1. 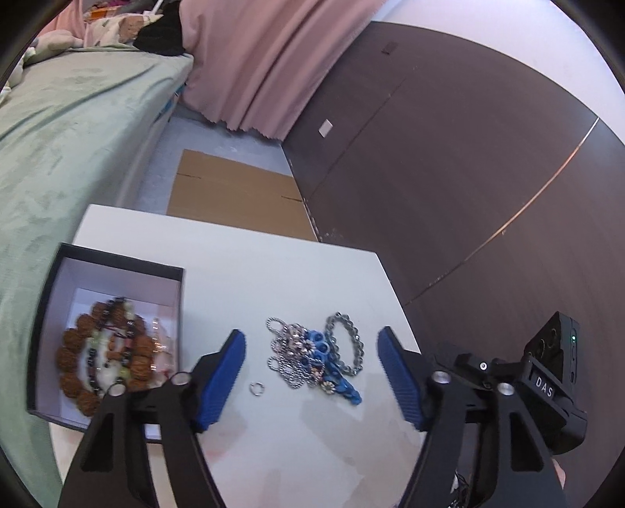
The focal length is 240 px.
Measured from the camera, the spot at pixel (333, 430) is 0.194m away.
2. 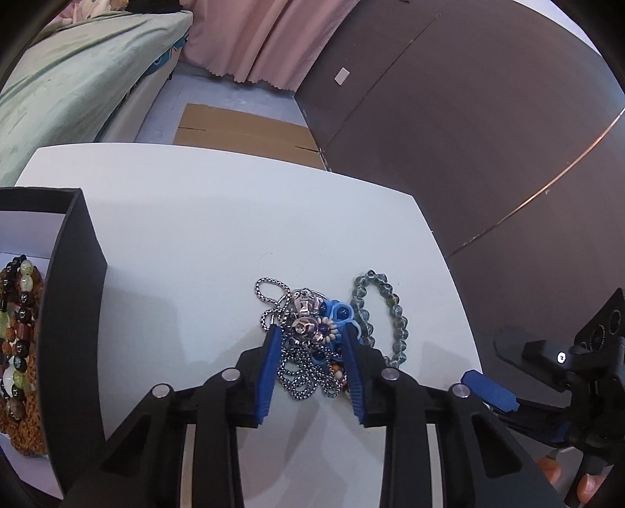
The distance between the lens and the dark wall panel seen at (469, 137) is 0.490m.
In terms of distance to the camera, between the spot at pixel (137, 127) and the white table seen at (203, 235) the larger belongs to the spot at pixel (137, 127).
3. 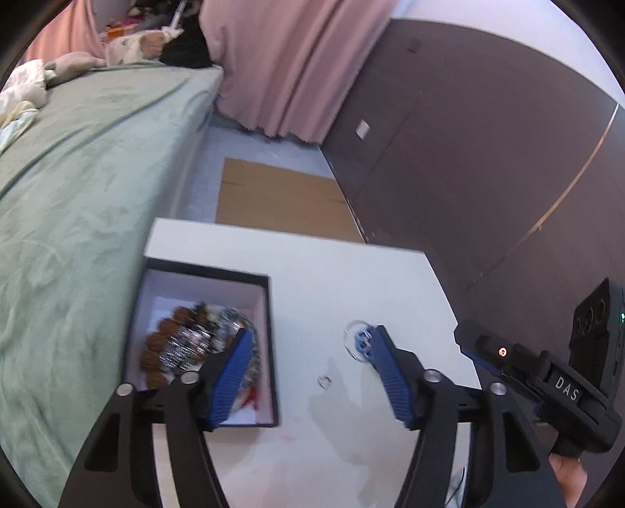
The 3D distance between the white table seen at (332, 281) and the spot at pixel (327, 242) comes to 0.068m.
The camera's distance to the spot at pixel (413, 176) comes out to 0.873m.
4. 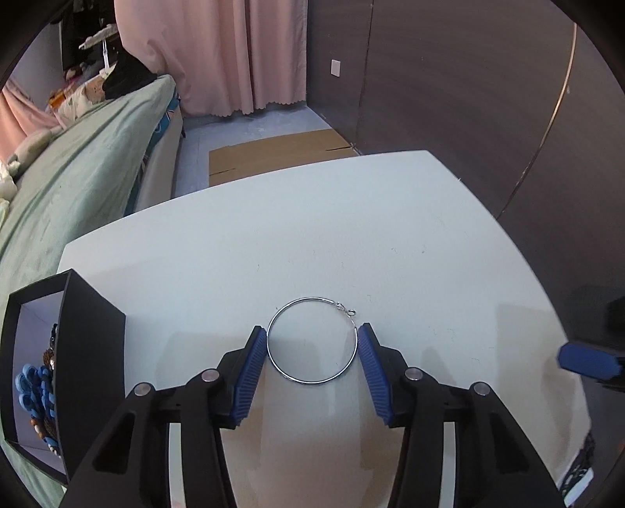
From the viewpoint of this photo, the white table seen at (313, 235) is 0.169m away.
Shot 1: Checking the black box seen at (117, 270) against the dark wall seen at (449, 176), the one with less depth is the black box.
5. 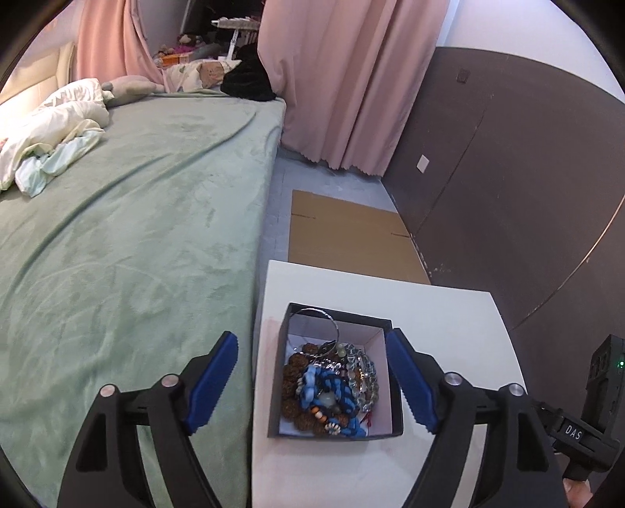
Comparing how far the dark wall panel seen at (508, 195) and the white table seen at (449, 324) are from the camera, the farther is the dark wall panel.
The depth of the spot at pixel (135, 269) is 0.249m.
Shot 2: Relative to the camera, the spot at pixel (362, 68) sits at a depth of 0.805m.
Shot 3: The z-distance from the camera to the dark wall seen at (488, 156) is 0.556m.
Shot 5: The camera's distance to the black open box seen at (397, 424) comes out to 0.161m.
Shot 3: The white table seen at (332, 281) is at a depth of 0.298m.
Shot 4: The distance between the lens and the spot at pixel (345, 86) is 0.893m.
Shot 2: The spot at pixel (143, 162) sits 0.133m from the camera.
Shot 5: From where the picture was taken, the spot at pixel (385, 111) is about 1.250m away.
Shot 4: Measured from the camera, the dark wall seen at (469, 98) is 0.393m away.
